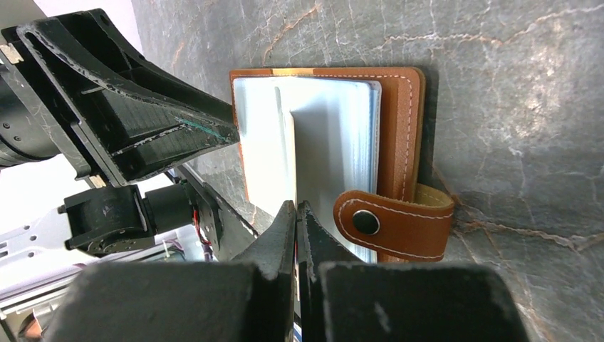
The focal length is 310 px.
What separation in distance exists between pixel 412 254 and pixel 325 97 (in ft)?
0.236

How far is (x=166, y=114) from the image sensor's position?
191 millimetres

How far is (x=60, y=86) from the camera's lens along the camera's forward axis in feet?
0.534

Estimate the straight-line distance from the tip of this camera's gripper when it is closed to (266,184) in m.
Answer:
0.055

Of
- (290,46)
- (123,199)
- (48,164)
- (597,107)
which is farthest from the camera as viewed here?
(48,164)

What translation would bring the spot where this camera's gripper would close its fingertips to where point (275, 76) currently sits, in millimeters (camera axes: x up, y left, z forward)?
(72, 13, 29)

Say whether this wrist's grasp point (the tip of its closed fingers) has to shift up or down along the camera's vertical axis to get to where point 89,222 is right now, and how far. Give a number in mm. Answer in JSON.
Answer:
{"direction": "down", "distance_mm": 43}

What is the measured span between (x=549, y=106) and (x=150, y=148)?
20.6 centimetres

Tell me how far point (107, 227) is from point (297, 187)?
299mm

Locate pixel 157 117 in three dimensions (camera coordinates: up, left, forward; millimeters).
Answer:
(34, 89, 191)

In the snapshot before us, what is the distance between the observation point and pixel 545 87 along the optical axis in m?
0.077

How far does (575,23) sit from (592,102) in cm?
1.8

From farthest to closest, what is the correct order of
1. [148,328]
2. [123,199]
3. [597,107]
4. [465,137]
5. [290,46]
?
[123,199] > [290,46] > [465,137] > [597,107] > [148,328]

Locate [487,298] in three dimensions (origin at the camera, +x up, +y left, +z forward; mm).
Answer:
(-13, -19, 32)

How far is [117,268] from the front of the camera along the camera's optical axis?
3.4 centimetres

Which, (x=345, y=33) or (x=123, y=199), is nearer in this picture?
(x=345, y=33)

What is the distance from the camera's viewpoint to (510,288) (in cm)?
9.8

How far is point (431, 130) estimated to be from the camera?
0.351 feet

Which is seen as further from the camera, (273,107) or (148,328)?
(273,107)

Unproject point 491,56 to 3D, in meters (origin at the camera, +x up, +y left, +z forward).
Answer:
(0.033, -0.054, 0.086)

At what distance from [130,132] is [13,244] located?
0.274 meters

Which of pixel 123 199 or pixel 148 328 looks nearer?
pixel 148 328

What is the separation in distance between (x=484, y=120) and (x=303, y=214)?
7.0 cm

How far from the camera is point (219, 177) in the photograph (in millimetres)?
343

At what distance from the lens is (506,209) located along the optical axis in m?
0.093

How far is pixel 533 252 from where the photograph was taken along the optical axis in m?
0.090

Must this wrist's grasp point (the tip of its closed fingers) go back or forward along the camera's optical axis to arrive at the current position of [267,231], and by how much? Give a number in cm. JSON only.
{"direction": "back", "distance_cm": 4.6}
